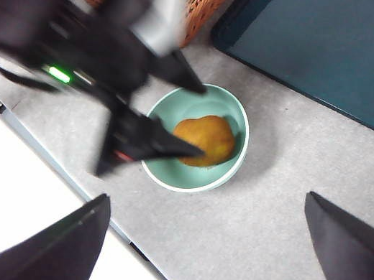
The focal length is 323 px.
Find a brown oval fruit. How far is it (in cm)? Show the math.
Position in the image: (203, 140)
Opposite edges: (200, 118), (209, 166)
Size in the image = √((209 - 200)² + (166 - 118)²) = 49 px
Real size ≈ 5.3 cm
Distance = focal length · real size / size in the image = 323 · 5.3 / 49 = 34.9 cm
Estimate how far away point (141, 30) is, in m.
0.197
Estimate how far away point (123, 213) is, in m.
0.380
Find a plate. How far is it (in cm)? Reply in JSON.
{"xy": [332, 40], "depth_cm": 39.1}
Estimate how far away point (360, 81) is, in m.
0.362
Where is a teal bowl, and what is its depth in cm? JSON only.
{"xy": [160, 174], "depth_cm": 34.3}
